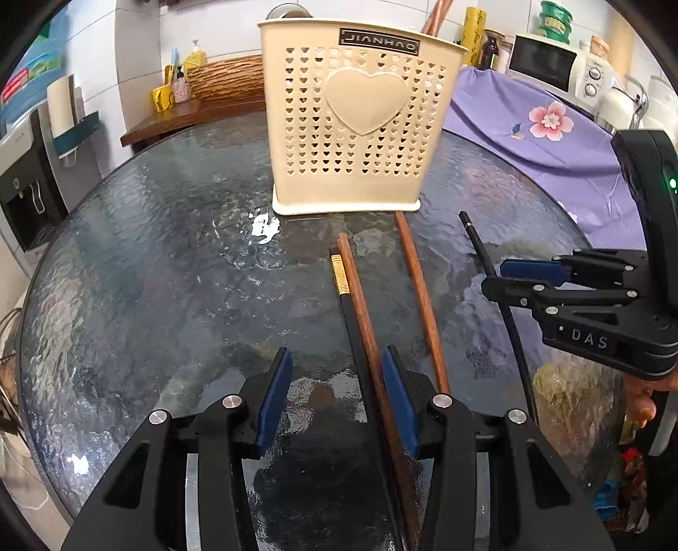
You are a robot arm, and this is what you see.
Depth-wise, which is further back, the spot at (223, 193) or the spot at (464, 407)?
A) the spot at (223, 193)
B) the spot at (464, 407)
A) the spot at (223, 193)
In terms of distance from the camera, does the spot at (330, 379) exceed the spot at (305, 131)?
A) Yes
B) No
B) No
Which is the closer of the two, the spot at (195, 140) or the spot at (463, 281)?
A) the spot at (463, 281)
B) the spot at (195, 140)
A) the spot at (463, 281)
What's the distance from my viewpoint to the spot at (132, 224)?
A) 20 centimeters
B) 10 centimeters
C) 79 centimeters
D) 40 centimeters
A) 20 centimeters
